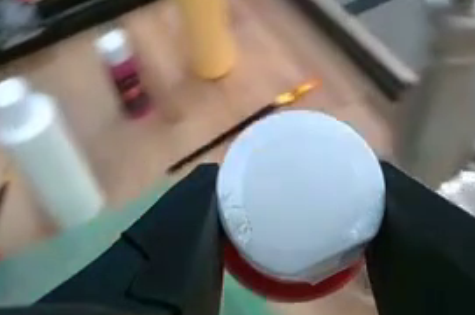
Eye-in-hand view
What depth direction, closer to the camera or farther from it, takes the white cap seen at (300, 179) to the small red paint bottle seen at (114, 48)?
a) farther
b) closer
a) farther
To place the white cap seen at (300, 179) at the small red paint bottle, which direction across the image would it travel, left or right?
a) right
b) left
b) left
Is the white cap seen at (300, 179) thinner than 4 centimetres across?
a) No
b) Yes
b) Yes
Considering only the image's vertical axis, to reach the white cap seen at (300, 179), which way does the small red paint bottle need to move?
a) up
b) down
b) down
